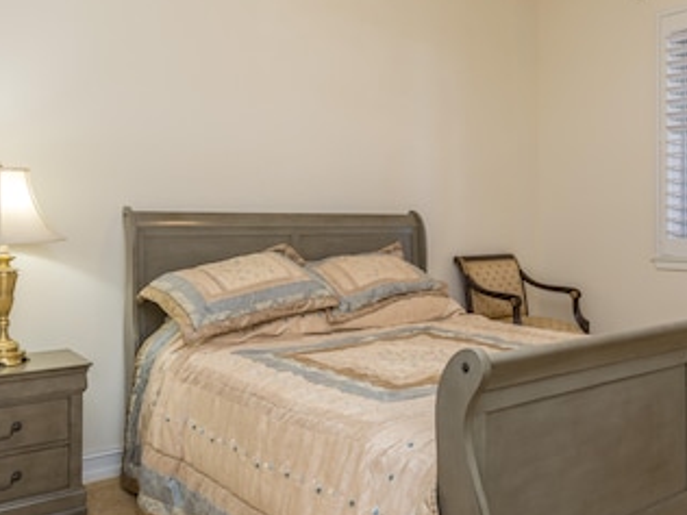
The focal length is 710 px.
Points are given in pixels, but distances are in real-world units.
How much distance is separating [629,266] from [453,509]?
3.34 m

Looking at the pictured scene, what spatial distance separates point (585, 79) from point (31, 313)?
3554mm

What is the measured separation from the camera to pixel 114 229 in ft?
11.3

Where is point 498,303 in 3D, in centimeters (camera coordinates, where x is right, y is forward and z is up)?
(99, 443, -29)

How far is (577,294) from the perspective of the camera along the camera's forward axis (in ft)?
14.8

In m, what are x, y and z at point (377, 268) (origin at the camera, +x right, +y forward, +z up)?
(0.18, 3.50, -0.05)

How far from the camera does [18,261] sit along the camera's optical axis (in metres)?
3.23

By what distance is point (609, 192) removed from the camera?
449 centimetres

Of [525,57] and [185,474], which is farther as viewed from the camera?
[525,57]

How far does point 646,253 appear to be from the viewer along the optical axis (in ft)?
14.0

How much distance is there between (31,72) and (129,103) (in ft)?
1.34

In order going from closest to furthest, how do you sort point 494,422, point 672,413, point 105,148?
point 494,422
point 672,413
point 105,148

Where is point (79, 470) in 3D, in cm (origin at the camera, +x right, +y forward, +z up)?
(-97, 291, -80)

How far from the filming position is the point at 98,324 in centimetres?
342

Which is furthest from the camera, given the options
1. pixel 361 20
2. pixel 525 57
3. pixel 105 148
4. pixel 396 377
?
pixel 525 57

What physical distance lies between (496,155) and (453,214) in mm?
572

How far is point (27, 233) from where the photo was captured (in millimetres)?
2888

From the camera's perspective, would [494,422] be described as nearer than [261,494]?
Yes

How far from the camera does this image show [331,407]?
205cm

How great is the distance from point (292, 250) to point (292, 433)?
1.59 m

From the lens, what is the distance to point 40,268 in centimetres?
328

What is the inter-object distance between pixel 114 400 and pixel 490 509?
2410 millimetres

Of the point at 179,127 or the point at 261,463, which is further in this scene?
the point at 179,127
